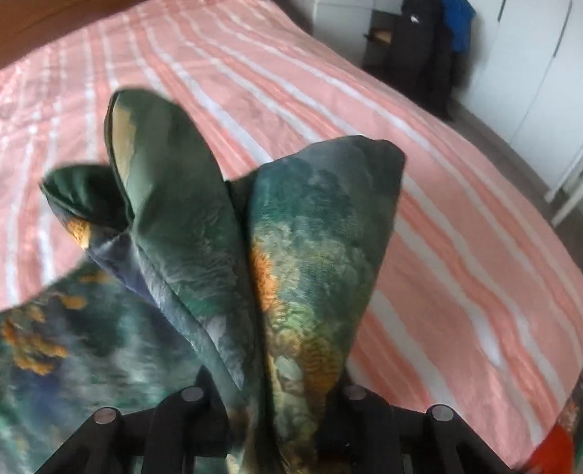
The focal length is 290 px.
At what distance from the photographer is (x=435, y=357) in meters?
0.288

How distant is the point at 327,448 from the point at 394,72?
5.800 feet

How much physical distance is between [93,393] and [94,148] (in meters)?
0.485

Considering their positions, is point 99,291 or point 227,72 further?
point 227,72

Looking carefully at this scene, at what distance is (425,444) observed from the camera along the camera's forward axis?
59 mm

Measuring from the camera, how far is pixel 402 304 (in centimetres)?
32.4

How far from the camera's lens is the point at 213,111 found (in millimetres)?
560

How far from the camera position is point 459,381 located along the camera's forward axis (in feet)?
0.905

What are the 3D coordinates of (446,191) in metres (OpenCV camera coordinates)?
(0.269, -0.082, 0.449)

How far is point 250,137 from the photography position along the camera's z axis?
1.657 feet

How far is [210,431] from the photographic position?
6.4 cm

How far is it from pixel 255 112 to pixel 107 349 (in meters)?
0.509

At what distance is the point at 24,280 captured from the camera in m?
0.293

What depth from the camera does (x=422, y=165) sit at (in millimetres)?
478

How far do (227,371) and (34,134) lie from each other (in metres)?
0.863

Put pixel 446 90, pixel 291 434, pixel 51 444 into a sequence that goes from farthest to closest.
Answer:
pixel 446 90 → pixel 51 444 → pixel 291 434

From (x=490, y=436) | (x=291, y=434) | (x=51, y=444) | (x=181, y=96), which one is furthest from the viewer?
(x=181, y=96)

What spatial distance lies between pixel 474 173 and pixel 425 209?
185 millimetres

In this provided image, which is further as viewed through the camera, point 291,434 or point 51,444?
point 51,444

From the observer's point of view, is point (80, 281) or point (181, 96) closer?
point (80, 281)

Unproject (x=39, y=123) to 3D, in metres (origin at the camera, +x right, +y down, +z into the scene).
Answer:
(-0.703, -0.352, 0.550)

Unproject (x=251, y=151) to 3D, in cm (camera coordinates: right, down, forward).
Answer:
(-6.6, -14.6, 47.8)

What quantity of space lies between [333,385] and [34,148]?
2.634 feet
